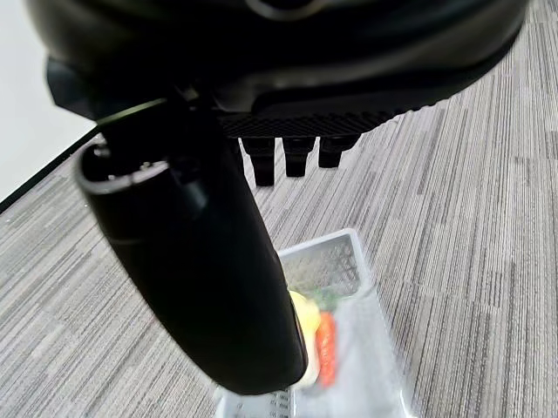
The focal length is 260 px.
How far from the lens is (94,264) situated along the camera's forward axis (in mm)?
988

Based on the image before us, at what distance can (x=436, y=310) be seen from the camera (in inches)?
23.11

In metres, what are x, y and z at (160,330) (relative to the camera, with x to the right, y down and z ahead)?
(-0.324, 0.316, 0.728)

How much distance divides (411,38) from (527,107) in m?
1.26

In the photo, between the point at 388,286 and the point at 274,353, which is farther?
the point at 388,286

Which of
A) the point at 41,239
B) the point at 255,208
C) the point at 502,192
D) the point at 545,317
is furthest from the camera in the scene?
the point at 41,239

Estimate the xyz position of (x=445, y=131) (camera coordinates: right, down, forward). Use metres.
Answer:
(0.596, -0.301, 0.944)

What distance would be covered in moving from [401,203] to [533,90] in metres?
0.72

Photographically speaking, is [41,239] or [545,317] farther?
[41,239]

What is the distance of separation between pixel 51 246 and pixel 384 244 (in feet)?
4.38

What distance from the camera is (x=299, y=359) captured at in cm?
13.4

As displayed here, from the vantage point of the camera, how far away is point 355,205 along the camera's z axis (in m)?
0.84

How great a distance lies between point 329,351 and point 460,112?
0.97 metres

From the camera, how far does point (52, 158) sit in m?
1.68

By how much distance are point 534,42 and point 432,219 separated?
1.12 meters

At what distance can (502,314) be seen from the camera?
1.801 ft

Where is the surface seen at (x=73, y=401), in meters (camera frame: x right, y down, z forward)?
(-0.519, 0.474, 0.661)

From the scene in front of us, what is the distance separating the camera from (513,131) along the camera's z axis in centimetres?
85.9

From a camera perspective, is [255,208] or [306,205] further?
[306,205]

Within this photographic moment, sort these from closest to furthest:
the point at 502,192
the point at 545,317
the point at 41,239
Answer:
1. the point at 545,317
2. the point at 502,192
3. the point at 41,239

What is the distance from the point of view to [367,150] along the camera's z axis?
3.258 ft

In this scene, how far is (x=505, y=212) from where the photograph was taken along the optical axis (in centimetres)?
69.6

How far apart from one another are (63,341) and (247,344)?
39.91 inches
